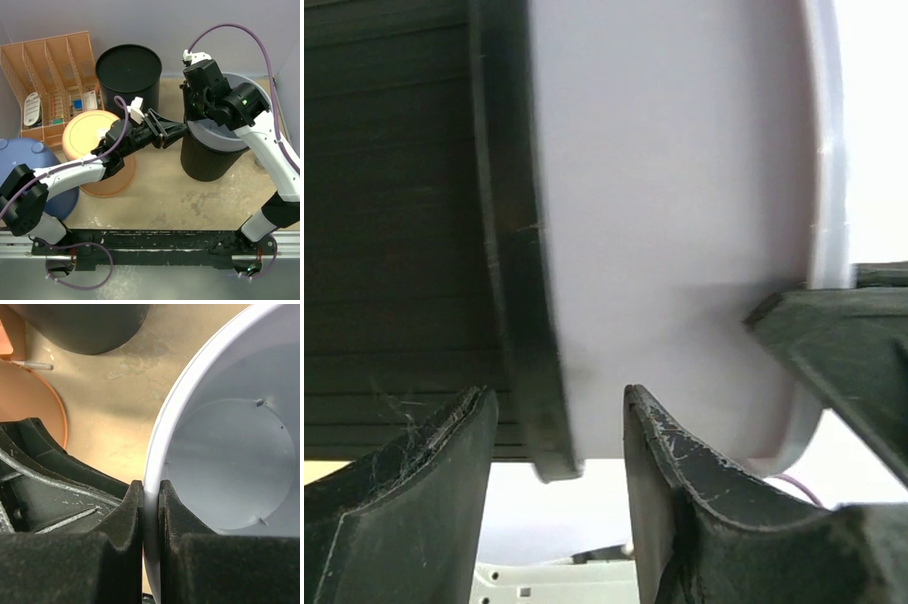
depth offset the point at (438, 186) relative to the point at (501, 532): -23.9 inches
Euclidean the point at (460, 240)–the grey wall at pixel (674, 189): 2.3 inches
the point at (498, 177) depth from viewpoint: 5.2 inches
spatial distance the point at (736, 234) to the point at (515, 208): 2.2 inches
